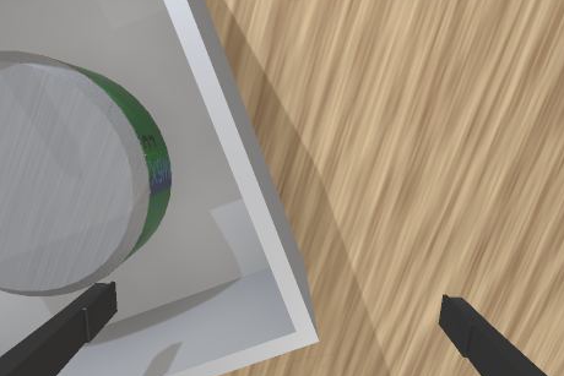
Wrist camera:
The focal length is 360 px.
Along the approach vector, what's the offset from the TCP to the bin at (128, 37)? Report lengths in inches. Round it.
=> ~2 in
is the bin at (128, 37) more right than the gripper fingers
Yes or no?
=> no
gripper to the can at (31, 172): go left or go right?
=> left
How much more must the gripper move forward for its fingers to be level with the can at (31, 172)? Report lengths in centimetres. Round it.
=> ~2 cm
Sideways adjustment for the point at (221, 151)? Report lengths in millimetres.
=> left by 25 mm
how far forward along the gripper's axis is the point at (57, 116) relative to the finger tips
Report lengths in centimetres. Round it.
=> ~2 cm
